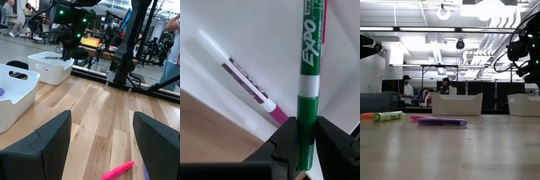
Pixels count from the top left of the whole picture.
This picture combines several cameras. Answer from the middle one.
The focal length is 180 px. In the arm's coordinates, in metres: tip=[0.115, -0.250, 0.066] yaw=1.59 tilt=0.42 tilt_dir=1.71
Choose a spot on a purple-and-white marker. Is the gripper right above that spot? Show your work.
Purple-and-white marker: pixel (248, 84)
Spot straight below the gripper: (269, 89)
Offset right in the image ≈ -0.020 m
Offset up in the image ≈ 0.006 m
Image right, in the arm's axes = (cos(yaw), sin(yaw)) = (cos(1.59), sin(1.59)) = (-0.019, 1.000)
Image up, in the arm's axes = (-sin(yaw), cos(yaw)) = (-1.000, -0.019)
Move = offset right × image right + offset up × image up = -0.020 × (-0.019, 1.000) + 0.006 × (-1.000, -0.019) = (-0.006, -0.020) m
Goal = tip + move = (0.115, -0.250) + (-0.006, -0.020) = (0.109, -0.270) m
Distance to move = √((-0.006)² + (-0.020)²) = 0.021 m
Lined up (within 0.02 m)? 0.021 ≥ 0.02, so no
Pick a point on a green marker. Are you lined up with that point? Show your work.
Green marker: pixel (307, 76)
Spot straight below the gripper: (269, 89)
Offset right in the image ≈ -0.006 m, after correcting for the viewing angle (in raw pixels, the point is right of the landing spot)
Offset up in the image ≈ 0.031 m
Image right, in the arm's axes = (cos(yaw), sin(yaw)) = (cos(1.59), sin(1.59)) = (-0.019, 1.000)
Image up, in the arm's axes = (-sin(yaw), cos(yaw)) = (-1.000, -0.019)
Move = offset right × image right + offset up × image up = -0.006 × (-0.019, 1.000) + 0.031 × (-1.000, -0.019) = (-0.031, -0.007) m
Goal = tip + move = (0.115, -0.250) + (-0.031, -0.007) = (0.084, -0.257) m
Distance to move = √((-0.031)² + (-0.007)²) = 0.032 m
Lined up (within 0.02 m)? 0.032 ≥ 0.02, so no
